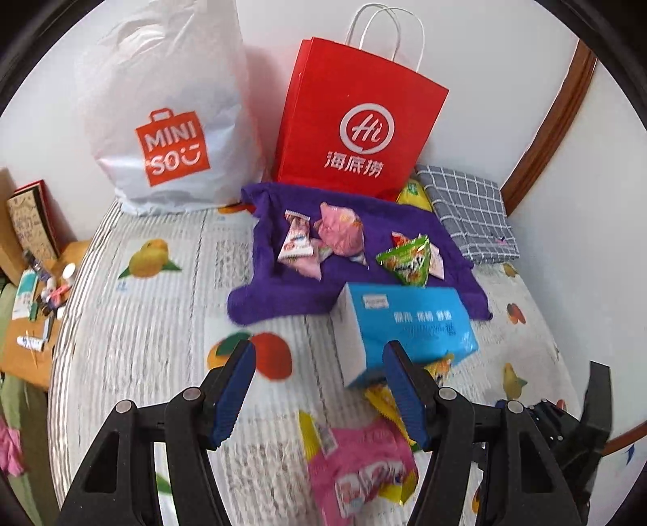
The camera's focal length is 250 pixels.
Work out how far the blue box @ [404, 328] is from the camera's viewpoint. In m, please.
about 0.219m

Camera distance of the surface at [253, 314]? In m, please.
about 0.241m

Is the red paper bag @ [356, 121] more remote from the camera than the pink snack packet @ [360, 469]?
yes

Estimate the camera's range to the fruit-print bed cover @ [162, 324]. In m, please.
about 0.217m

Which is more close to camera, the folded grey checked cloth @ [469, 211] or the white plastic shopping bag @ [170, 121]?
the white plastic shopping bag

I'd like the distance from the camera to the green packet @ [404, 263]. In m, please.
about 0.309m

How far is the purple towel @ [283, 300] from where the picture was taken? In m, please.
about 0.244m

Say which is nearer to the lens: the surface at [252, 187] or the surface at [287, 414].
the surface at [287, 414]

